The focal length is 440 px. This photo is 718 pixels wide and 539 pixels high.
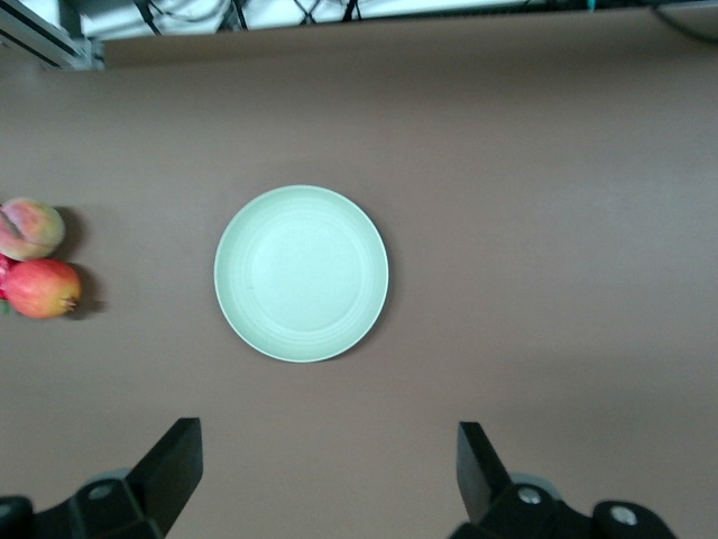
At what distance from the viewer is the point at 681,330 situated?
54.5cm

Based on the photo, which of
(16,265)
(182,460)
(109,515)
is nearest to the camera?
(109,515)

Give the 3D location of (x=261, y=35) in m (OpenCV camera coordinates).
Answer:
(-0.135, -0.319, 0.584)

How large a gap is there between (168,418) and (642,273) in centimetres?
65.7

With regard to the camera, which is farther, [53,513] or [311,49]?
[311,49]

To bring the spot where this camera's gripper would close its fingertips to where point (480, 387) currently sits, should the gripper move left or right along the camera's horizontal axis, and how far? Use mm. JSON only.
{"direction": "right", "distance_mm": 165}

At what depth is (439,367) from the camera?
1.861 feet

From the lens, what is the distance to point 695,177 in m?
0.543

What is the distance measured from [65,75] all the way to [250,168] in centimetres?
30.0

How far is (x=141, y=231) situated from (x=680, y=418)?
0.750m

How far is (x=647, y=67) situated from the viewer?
54.7 cm

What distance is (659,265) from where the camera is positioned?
1.793 feet

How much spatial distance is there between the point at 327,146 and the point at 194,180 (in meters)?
0.188

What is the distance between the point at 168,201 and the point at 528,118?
49.4cm

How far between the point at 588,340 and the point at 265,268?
0.430m

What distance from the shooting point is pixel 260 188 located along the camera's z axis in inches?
23.05

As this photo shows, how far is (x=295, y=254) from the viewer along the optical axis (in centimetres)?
57.7

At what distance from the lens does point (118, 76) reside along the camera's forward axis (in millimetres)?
599

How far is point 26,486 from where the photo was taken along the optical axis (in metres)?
0.610

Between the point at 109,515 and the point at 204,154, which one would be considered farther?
the point at 204,154

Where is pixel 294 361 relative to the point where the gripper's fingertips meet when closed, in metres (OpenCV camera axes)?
(-0.077, 0.058, 0.405)

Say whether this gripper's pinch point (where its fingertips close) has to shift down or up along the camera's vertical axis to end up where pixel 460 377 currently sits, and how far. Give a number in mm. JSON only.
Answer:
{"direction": "down", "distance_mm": 79}

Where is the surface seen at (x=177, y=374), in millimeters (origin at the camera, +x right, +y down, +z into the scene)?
(-253, 142, 595)

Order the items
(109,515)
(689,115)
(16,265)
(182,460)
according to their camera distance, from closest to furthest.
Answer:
(109,515), (182,460), (689,115), (16,265)

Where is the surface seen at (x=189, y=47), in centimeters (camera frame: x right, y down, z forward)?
(-23.8, -30.7, 59.1)

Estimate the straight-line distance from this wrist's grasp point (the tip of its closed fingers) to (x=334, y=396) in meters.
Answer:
0.429

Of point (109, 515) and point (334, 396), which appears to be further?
point (334, 396)
